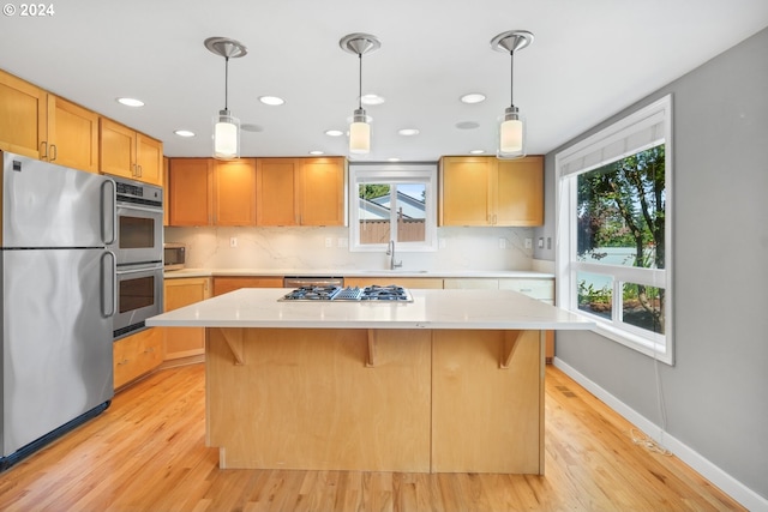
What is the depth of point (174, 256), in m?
4.133
